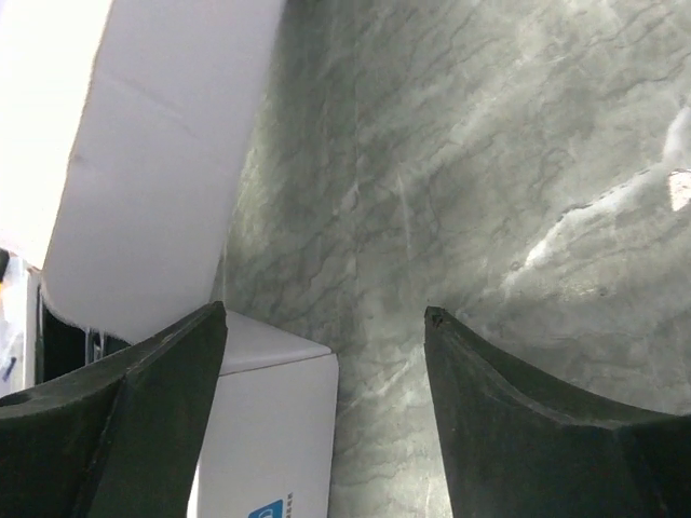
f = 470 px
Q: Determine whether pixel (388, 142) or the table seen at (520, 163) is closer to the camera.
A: The table seen at (520, 163).
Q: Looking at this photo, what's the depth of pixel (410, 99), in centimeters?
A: 16.2 centimeters.
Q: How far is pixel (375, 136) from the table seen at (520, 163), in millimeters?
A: 59 millimeters.
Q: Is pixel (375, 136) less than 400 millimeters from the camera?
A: Yep.
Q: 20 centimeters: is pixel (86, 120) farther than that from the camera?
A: Nope.
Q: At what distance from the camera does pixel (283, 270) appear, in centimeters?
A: 21.4 centimeters.
